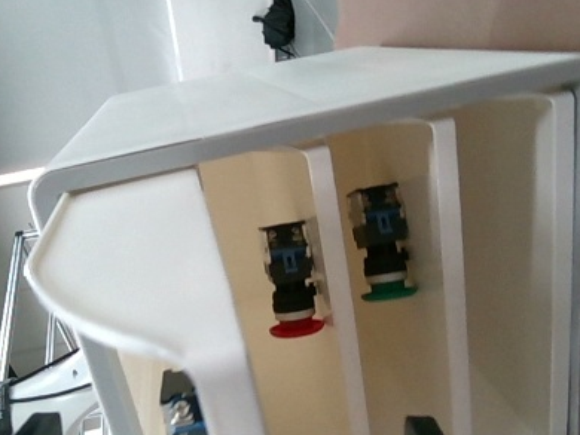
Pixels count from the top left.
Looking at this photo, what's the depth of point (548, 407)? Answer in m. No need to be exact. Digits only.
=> 0.38
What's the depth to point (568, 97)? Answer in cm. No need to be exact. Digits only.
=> 30
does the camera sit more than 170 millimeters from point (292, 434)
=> yes
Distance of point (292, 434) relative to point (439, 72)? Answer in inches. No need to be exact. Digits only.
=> 10
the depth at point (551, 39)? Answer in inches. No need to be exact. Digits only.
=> 14
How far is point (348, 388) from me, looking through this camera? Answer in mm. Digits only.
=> 335
